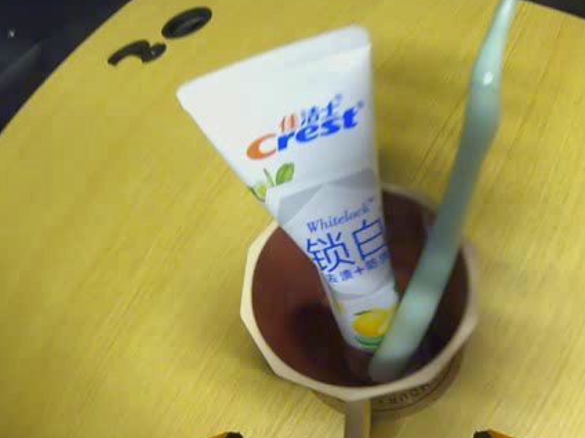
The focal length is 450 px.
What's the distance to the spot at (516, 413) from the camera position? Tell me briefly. 20.2 cm or so.
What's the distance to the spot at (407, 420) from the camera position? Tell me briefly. 21.9 cm or so.
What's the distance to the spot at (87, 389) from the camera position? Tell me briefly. 28.0 cm or so.
